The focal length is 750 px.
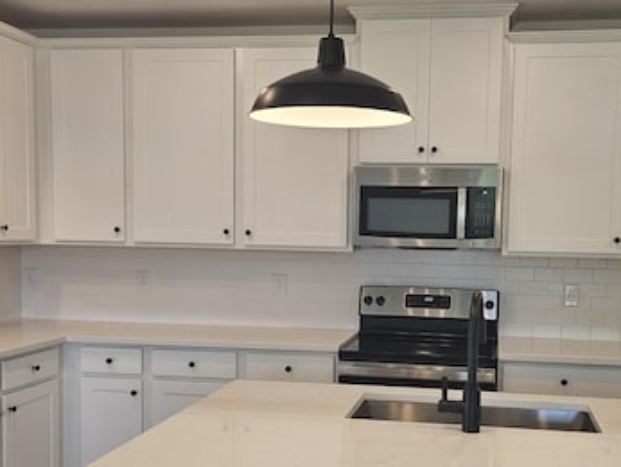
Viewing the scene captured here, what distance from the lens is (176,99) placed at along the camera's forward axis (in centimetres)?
396

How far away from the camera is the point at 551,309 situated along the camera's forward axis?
382 centimetres

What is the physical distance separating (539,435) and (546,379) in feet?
4.72

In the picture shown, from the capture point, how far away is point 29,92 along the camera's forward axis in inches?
159

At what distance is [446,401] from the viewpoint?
2020 mm

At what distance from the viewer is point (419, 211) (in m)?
3.58

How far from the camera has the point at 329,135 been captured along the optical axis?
148 inches

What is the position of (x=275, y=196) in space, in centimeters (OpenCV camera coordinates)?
(-17, -18, 384)

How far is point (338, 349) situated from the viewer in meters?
3.50

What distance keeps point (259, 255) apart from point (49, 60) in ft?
4.83

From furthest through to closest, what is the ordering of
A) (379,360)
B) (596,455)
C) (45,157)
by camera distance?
1. (45,157)
2. (379,360)
3. (596,455)

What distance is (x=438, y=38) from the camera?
3.60 meters

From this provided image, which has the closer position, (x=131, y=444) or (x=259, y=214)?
(x=131, y=444)

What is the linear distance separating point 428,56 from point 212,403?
6.79 ft

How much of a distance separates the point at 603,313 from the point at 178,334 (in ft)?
7.18

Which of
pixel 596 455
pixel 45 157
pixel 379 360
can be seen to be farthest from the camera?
pixel 45 157

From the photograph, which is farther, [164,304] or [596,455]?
[164,304]

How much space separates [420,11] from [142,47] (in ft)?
4.70

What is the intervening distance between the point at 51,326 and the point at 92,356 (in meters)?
0.49

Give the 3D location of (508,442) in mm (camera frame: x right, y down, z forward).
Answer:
(511, 539, 1857)

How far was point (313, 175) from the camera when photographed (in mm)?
3796

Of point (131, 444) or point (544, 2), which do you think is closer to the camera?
point (131, 444)

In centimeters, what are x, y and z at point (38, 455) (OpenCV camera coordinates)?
(-128, 105, 359)
